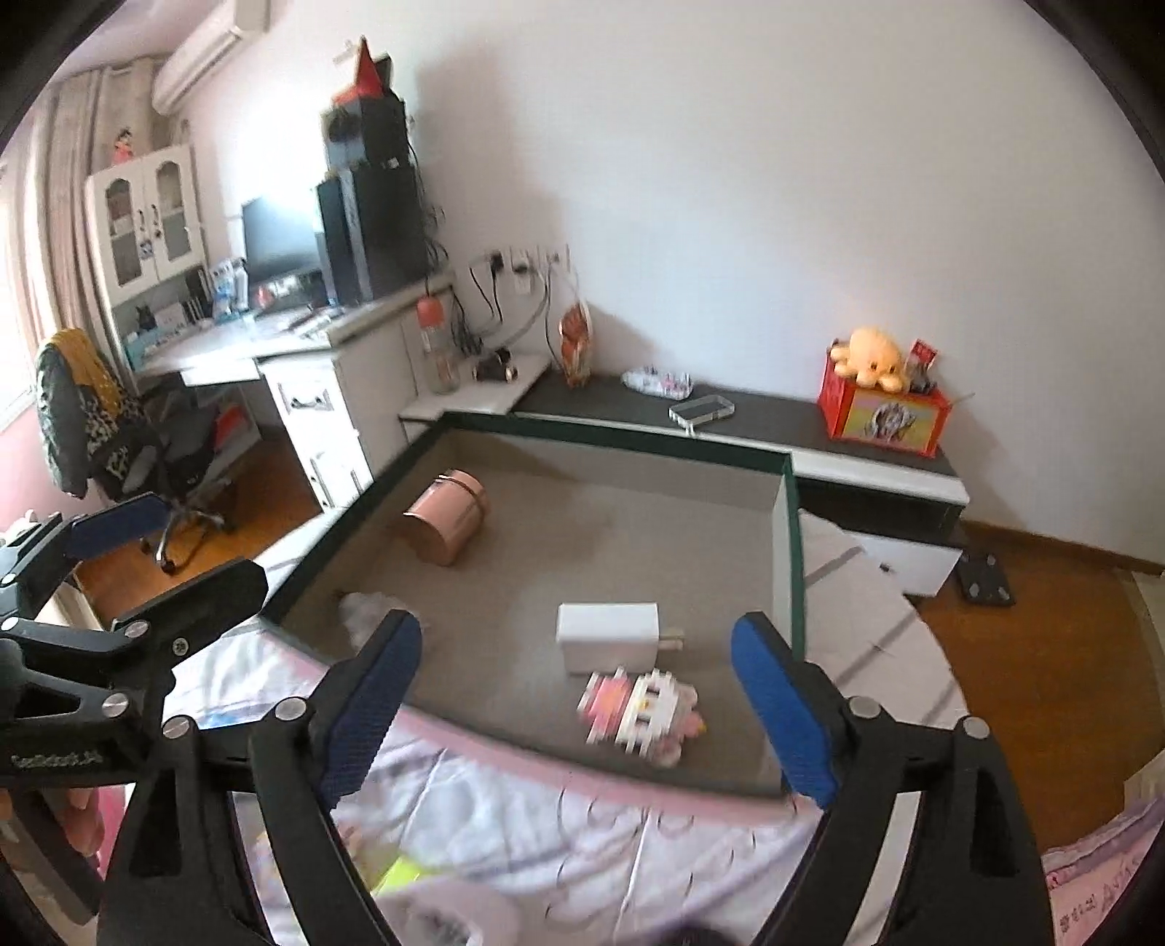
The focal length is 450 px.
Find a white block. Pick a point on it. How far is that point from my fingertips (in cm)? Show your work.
Where the fingertips would meet: at (577, 622), depth ≈ 12.9 cm
White block: at (601, 638), depth ≈ 20.8 cm
Ahead = object depth - fingertip depth = 20.8 - 12.9 = 7.9 cm
Right of the fingertips ≈ 1.2 cm
Down from the fingertips ≈ 3.0 cm
Straight-line distance = √(ahead² + right² + down²) = √(7.9² + 1.2² + 3.0²) = 8.5 cm
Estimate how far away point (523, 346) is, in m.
1.294
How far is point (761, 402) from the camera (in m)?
1.118
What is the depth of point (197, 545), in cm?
138.2
